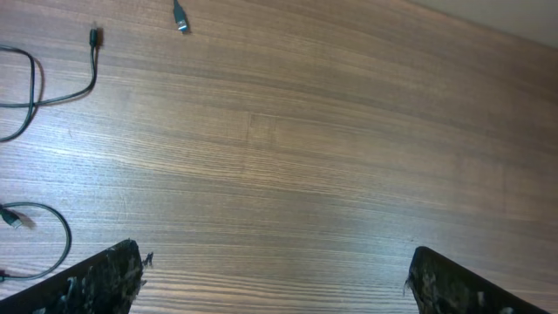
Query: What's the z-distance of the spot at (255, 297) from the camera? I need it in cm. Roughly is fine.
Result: 37 centimeters
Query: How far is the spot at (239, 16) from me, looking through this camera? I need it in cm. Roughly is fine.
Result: 43 centimeters
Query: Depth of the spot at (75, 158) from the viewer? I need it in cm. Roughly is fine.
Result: 34 centimeters
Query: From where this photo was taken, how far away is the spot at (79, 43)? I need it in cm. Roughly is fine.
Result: 37 centimeters
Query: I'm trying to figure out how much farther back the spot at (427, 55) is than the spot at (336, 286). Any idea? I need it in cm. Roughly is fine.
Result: 12 centimeters
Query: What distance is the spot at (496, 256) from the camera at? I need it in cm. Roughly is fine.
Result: 48 centimeters
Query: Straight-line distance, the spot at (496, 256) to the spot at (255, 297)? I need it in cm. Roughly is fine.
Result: 42 centimeters
